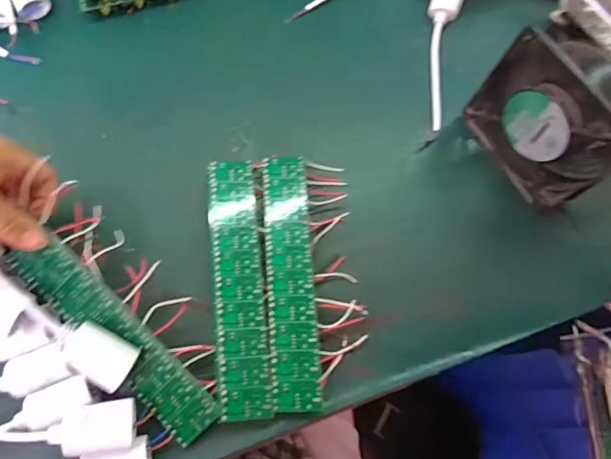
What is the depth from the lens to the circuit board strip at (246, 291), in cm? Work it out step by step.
Edge pixels: (227, 162), (248, 421)
Physical span parallel to the image plane: about 20.7 cm
Span in pixels = sqrt((248 - 227)^2 + (421 - 162)^2) = 260 px
Focal length: about 470 px
Depth = focal length * physical span / span in pixels = 470 * 20.7 / 260 = 37.4 cm
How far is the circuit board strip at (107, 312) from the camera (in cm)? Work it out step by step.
Edge pixels: (18, 251), (199, 437)
Physical span parallel to the image plane: about 18.3 cm
Span in pixels = sqrt((199 - 18)^2 + (437 - 251)^2) = 260 px
Depth = focal length * physical span / span in pixels = 470 * 18.3 / 260 = 33.1 cm
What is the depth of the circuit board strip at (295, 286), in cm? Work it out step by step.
Edge pixels: (281, 156), (300, 413)
Physical span parallel to the image plane: about 20.8 cm
Span in pixels = sqrt((300 - 281)^2 + (413 - 156)^2) = 258 px
Depth = focal length * physical span / span in pixels = 470 * 20.8 / 258 = 37.9 cm
